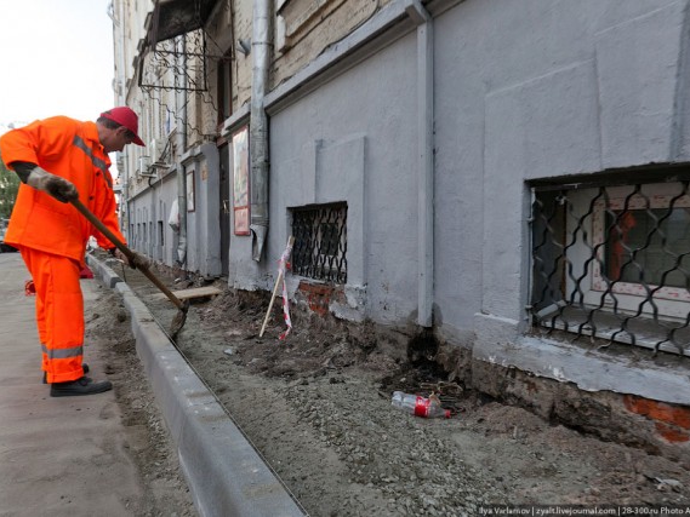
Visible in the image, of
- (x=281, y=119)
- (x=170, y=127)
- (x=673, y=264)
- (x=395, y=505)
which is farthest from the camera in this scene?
(x=170, y=127)

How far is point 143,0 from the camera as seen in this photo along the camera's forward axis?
50.2 ft

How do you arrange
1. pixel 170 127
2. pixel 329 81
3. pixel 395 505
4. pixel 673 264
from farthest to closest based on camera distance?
pixel 170 127 → pixel 329 81 → pixel 673 264 → pixel 395 505

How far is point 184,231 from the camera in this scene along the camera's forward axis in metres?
9.98

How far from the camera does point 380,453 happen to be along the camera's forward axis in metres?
2.31

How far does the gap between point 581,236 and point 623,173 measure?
0.50m

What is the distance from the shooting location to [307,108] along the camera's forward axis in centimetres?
490

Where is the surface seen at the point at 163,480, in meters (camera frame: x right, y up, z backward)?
(-0.88, -1.08, -2.38)

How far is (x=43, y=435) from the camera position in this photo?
9.24 ft

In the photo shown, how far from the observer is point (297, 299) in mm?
4936

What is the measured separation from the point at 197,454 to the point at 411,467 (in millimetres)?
950

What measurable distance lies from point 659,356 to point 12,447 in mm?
3230

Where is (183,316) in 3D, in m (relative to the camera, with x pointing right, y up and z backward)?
(-1.52, -0.55, -4.64)

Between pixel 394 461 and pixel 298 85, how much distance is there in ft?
12.3

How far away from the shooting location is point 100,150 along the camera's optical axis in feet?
12.6

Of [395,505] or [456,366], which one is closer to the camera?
[395,505]

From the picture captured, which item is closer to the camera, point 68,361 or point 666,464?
point 666,464

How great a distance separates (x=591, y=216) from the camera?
2.61 m

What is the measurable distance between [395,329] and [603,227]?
1.52m

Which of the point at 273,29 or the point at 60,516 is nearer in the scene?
the point at 60,516

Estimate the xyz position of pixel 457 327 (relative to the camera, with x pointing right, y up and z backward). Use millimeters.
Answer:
(688, -422, -3064)

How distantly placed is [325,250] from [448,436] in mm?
2562

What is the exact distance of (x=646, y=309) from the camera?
2.45m
